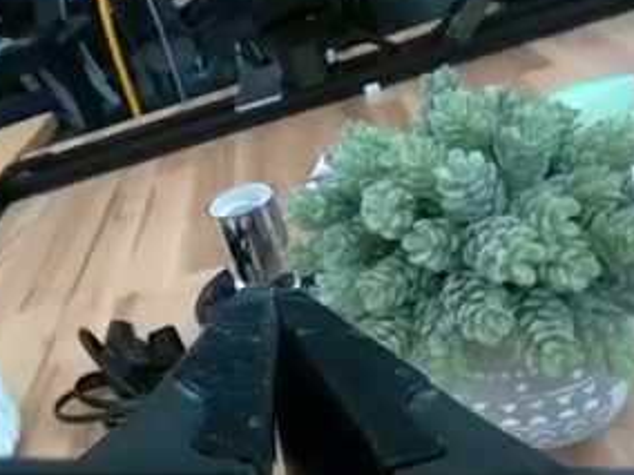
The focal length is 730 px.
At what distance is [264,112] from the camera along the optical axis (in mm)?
745

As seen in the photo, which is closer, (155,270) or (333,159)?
(333,159)

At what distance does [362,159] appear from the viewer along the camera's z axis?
0.284m

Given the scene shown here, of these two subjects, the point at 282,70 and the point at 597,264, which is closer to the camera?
the point at 597,264

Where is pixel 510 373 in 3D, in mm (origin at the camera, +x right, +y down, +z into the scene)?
(70, 51, 292)

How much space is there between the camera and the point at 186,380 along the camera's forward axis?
0.073 metres

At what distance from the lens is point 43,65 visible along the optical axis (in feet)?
7.152

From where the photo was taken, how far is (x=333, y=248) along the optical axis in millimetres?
280

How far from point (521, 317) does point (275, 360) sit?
0.181 m

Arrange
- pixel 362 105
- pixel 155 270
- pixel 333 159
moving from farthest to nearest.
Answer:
1. pixel 362 105
2. pixel 155 270
3. pixel 333 159

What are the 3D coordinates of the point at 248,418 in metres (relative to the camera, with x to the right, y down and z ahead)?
(-0.006, 0.016, 0.066)

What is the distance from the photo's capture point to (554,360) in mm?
246

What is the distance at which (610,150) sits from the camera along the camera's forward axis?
0.884 ft

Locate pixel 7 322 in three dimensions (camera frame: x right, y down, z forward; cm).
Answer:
(-23.6, 6.6, 52.5)

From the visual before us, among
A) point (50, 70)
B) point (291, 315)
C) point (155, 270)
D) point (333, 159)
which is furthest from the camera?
point (50, 70)

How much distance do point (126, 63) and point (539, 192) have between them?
3.067ft

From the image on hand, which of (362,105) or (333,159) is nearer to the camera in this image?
(333,159)

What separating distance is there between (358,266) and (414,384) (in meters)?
0.203

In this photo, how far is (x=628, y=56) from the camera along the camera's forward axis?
2.060 feet

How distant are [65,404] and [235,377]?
0.369 meters

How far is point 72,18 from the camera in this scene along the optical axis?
223.7 cm

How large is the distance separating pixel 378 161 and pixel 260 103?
1.571ft

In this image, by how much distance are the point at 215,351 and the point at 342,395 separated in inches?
0.65
